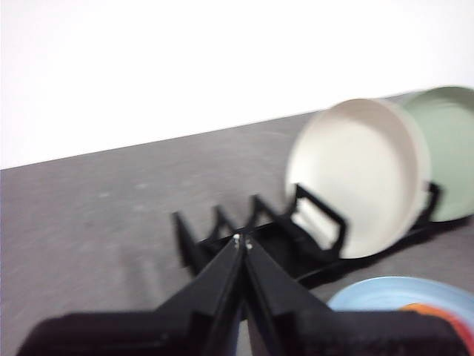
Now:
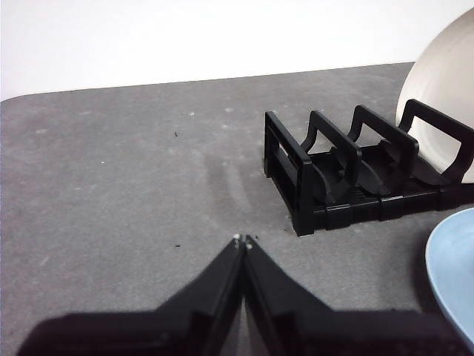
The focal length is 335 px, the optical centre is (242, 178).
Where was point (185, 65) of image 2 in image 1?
[93, 136]
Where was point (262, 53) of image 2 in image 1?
[170, 118]
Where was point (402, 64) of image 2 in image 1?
[297, 116]
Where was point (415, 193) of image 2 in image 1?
[305, 273]
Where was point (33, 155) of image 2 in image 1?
out of view
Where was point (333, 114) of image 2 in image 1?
[240, 181]
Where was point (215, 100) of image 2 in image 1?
[127, 174]
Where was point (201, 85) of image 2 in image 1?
[112, 156]
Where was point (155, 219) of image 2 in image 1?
hidden
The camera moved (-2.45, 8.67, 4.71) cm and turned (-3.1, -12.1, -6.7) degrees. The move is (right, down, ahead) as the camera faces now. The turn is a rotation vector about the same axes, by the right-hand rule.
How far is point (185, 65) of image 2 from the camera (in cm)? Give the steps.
Match in image 1: (93, 136)
Lens distortion: small
Without the rotation = (93, 136) rotated by (3.1, 12.1, 6.7) degrees = (177, 109)
Parallax in y = 109 - 65 = 44 px
Pixels from centre = 109 - 178 = -69 px
Depth = (focal length * move down - pixels from centre * move ahead) / parallax = (335 * 8.67 - (-69) * 4.71) / 44 = (2904.45 - (-324.99)) / 44 = 3229.44 / 44 = 73.4 cm
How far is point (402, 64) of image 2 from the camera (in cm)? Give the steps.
Match in image 1: (297, 116)
Lens distortion: small
Without the rotation = (297, 116) rotated by (3.1, 12.1, 6.7) degrees = (383, 104)
Parallax in y = 104 - 64 = 40 px
Pixels from centre = 104 - 178 = -74 px
Depth = (focal length * move down - pixels from centre * move ahead) / parallax = (335 * 8.67 - (-74) * 4.71) / 40 = (2904.45 - (-348.54)) / 40 = 3252.99 / 40 = 81.3 cm
